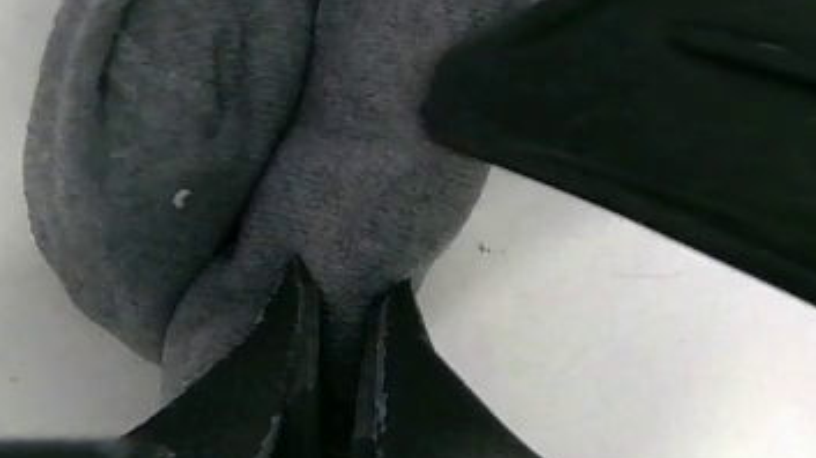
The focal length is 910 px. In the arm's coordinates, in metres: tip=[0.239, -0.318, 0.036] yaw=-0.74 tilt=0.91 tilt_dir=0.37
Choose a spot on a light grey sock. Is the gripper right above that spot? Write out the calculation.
Light grey sock: at (359, 197)
Where the gripper would land: (296, 262)
Gap right in the picture ≈ -0.006 m (measured parallel to the ground, though from here the point appears right of the landing spot)
Gap up in the picture ≈ 0.017 m
Picture right, in the arm's axes = (cos(yaw), sin(yaw)) = (cos(-0.74), sin(-0.74)) = (0.738, -0.674)
Picture up, in the arm's axes = (-sin(yaw), cos(yaw)) = (0.674, 0.738)
Move = gap right × picture right + gap up × picture up = -0.006 × (0.738, -0.674) + 0.017 × (0.674, 0.738) = (0.007, 0.017) m
Target = tip + move = (0.239, -0.318) + (0.007, 0.017) = (0.246, -0.301) m
Length of the move = √(0.007² + 0.017²) = 0.018 m
Lined up (within 0.02 m)? 0.018 < 0.02, so yes
